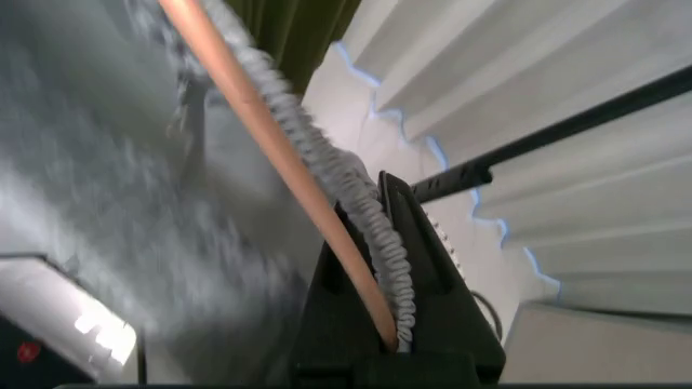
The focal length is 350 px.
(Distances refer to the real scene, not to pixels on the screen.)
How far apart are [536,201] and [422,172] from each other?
1.424 ft

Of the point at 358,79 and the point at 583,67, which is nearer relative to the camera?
the point at 583,67

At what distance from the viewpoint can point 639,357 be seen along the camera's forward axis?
111.4 centimetres

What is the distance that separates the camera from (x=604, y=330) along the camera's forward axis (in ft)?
4.099

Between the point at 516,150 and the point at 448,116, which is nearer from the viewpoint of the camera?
the point at 516,150

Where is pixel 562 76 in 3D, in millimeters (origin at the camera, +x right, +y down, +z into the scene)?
(575, -316, 901)

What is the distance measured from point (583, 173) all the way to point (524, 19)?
1.701ft

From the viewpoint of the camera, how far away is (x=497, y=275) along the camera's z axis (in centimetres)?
148.7

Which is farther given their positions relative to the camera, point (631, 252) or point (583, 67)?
point (631, 252)

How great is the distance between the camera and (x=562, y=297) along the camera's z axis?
5.170 feet

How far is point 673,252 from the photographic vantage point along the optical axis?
1067 mm

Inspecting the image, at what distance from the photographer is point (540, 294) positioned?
5.161 ft

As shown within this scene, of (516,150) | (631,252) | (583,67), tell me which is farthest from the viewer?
(631,252)

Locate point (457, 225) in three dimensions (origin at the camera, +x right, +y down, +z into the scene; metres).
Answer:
(0.479, 0.120, 1.456)

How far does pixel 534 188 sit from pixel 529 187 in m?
0.018

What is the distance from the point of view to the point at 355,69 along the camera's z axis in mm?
1371

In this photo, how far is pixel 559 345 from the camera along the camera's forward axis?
1.332m

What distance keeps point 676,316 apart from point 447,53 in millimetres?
1231

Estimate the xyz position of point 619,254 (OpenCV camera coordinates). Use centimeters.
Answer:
(97.1, 20.2, 121.1)

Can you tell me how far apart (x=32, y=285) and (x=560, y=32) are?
1.262 metres

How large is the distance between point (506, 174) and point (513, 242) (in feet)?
1.299

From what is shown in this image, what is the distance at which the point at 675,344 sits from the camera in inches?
42.07

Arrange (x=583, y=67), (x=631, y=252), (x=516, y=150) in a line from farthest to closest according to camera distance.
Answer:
1. (x=631, y=252)
2. (x=583, y=67)
3. (x=516, y=150)
